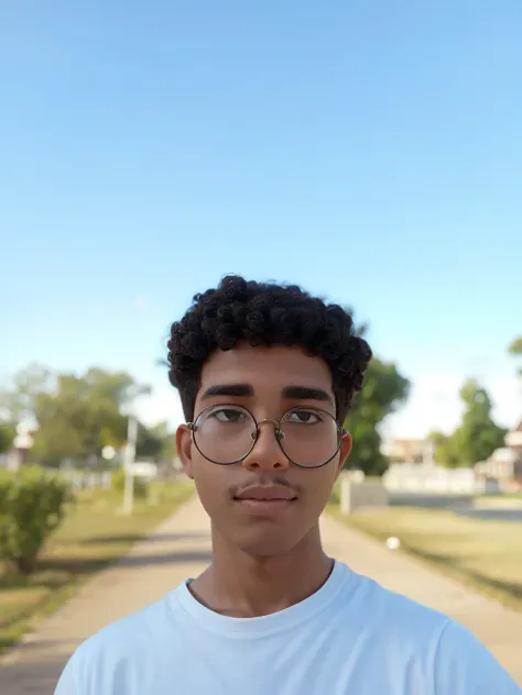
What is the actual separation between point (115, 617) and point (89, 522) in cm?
1280

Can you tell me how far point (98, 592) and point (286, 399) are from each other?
7.88 m

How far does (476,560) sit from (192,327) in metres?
11.8

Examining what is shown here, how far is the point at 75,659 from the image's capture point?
1.37 metres

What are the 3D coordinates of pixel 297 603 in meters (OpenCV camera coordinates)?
(0.07, 0.49, 1.41)

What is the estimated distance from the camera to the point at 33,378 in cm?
5681

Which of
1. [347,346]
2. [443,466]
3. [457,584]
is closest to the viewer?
[347,346]

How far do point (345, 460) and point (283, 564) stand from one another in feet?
0.88

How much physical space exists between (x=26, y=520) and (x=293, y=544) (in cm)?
925

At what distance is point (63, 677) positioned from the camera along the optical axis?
53.6 inches

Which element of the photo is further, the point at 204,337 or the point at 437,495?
the point at 437,495

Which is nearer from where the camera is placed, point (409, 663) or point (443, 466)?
point (409, 663)

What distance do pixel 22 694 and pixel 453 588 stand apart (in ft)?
18.3

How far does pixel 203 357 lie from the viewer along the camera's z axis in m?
1.50

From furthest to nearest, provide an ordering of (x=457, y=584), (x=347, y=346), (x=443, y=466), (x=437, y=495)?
(x=443, y=466) > (x=437, y=495) > (x=457, y=584) > (x=347, y=346)

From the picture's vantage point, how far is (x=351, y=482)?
24.7 metres

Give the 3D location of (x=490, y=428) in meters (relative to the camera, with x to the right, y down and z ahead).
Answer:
(15.07, 5.31, 48.81)

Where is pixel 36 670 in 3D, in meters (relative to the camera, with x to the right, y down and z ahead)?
(-1.62, 2.33, 5.37)

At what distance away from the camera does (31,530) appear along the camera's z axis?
9789 millimetres

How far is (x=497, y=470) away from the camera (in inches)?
2530

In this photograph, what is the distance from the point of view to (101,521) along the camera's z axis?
19.9 m

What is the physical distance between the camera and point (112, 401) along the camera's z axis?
46.0m
